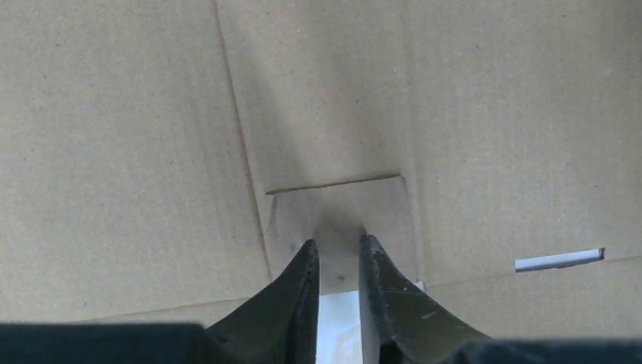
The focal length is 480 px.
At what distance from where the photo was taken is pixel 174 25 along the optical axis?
135mm

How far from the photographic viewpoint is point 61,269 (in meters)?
0.156

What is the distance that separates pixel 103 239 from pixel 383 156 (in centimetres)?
9.2

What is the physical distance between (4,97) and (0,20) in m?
0.021

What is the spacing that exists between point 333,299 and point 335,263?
0.54 inches

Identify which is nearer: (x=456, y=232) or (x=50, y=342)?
(x=50, y=342)

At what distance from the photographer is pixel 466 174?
147mm

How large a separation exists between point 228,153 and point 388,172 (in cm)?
4.9

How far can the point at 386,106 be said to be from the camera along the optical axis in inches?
5.55

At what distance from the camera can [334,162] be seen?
0.478ft

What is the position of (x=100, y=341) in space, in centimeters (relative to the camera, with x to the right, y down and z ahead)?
(-1.5, 1.1, 3.3)

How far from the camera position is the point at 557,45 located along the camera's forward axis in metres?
0.136

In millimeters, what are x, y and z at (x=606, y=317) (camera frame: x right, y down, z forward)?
(99, 47, 160)

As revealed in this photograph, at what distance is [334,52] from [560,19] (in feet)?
0.216

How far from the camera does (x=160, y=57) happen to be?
0.138m

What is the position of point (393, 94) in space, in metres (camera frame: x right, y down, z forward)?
(0.021, -0.026, 0.140)

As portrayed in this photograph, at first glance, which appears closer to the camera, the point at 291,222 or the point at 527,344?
the point at 527,344

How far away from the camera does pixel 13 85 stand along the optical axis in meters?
0.140

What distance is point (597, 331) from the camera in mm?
162
